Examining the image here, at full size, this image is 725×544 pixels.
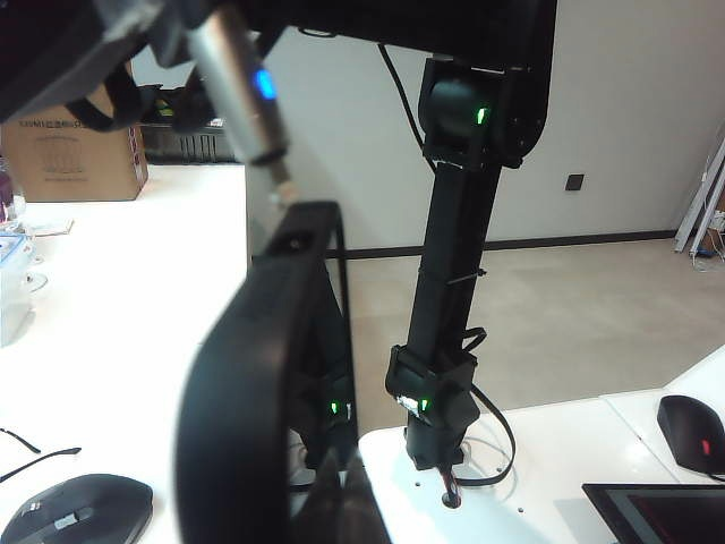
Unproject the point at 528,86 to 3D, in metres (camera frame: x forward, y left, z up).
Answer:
(0.345, -0.104, 0.125)

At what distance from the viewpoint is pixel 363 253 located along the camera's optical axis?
8.526 ft

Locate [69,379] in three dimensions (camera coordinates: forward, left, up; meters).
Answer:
(0.655, 0.383, -0.134)

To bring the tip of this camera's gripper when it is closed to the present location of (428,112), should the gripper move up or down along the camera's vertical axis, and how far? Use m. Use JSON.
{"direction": "up", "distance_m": 0.151}

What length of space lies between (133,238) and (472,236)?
2.702ft

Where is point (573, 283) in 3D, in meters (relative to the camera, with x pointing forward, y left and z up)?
(2.423, -0.946, -0.051)

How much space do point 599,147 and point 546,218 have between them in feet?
1.344

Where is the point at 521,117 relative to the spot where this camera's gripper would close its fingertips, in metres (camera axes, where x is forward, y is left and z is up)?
(0.260, -0.112, 0.145)

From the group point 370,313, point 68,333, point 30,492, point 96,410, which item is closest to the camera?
point 30,492

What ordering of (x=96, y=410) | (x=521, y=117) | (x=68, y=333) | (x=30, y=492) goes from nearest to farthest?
(x=521, y=117), (x=30, y=492), (x=96, y=410), (x=68, y=333)

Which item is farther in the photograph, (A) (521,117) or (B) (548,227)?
(B) (548,227)

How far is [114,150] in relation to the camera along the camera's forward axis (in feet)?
3.663

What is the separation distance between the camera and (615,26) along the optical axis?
219.3 centimetres

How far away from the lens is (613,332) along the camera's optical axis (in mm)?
2085

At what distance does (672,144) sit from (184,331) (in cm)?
262.7

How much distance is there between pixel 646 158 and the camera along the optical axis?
2.572m

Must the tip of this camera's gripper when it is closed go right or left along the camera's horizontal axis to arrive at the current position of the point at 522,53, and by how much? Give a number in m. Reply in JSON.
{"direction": "right", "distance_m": 0.105}

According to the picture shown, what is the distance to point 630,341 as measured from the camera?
6.673 feet

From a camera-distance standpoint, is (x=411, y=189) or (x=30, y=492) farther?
(x=411, y=189)

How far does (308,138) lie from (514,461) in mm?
1926

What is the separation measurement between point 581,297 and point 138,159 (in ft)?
6.197

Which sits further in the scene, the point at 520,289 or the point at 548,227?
the point at 548,227

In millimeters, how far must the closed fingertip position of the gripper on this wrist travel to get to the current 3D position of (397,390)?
405

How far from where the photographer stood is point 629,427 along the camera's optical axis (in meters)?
0.625

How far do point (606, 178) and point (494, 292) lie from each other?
882mm

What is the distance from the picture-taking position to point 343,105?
2215 mm

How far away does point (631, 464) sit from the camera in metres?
0.576
